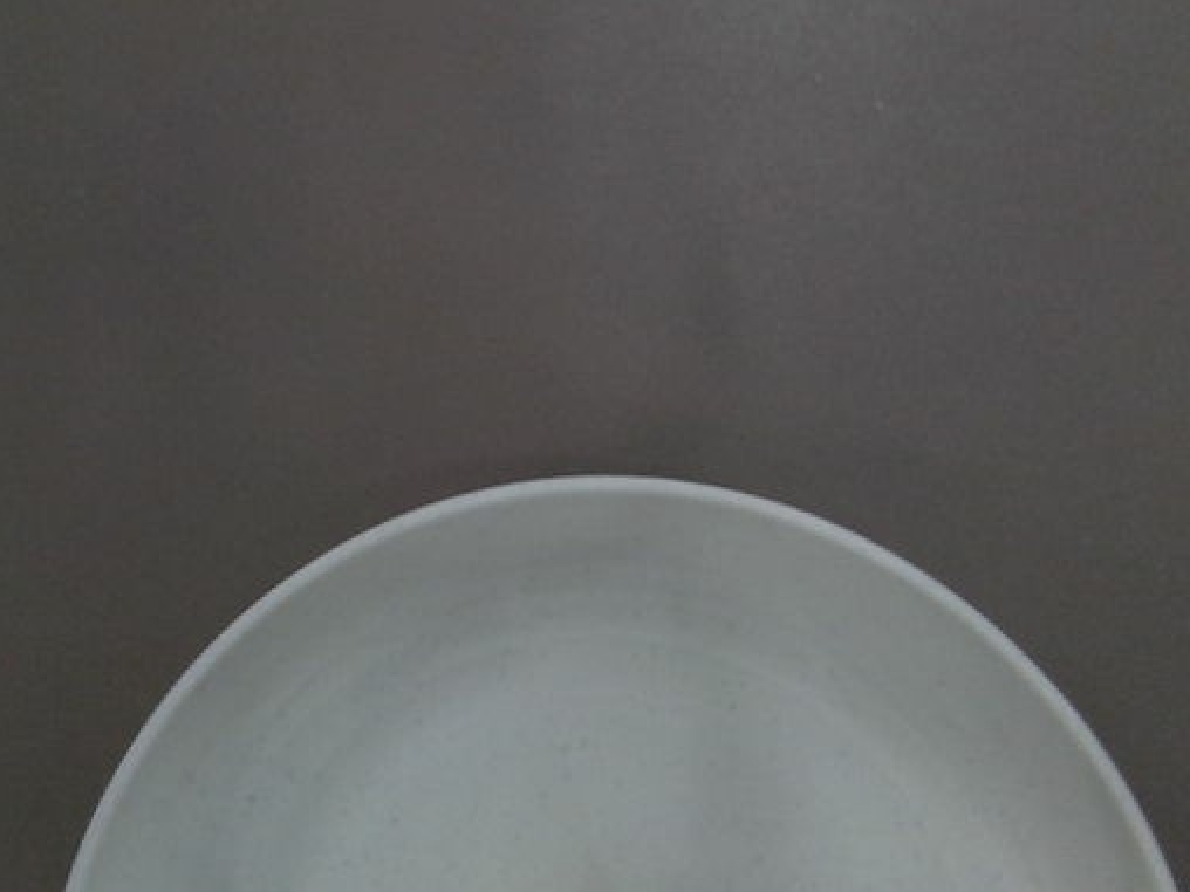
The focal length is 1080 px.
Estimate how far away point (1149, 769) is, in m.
0.210
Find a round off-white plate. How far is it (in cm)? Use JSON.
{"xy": [657, 719], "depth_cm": 21.1}
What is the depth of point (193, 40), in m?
0.248
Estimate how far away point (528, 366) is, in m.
0.230
